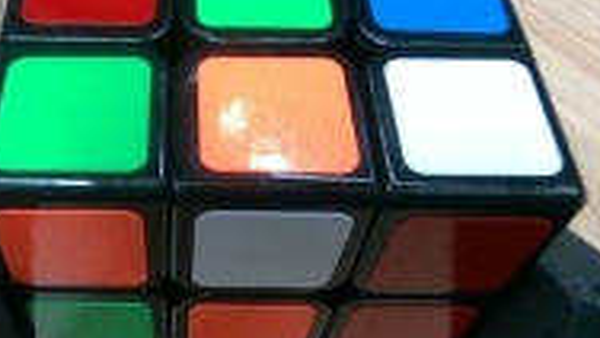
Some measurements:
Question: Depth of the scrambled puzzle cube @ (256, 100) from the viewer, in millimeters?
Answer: Around 64mm.

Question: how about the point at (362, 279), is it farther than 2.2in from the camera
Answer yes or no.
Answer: Yes

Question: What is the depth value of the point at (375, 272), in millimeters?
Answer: Its depth is about 70mm.

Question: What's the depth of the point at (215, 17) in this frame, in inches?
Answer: Looks like 2.8in.

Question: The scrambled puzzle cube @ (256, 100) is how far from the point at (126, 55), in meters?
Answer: Roughly 0.013m.

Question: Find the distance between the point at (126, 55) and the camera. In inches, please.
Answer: About 2.6in from the camera.

